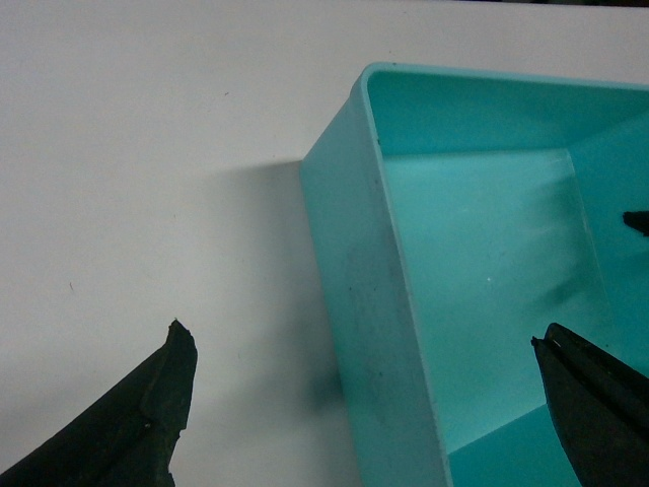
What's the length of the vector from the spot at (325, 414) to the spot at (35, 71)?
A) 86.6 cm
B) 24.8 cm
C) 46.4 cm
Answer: B) 24.8 cm
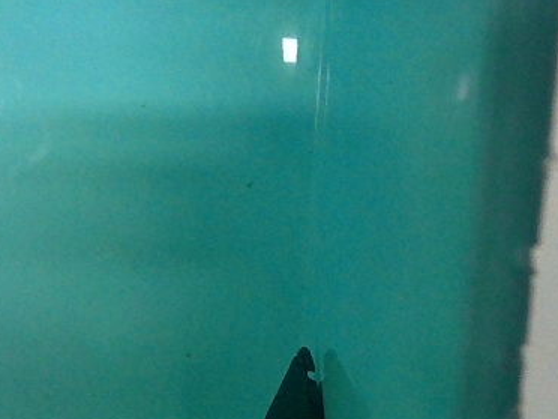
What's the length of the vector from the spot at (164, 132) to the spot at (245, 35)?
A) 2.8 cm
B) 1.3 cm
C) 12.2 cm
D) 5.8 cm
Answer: A) 2.8 cm
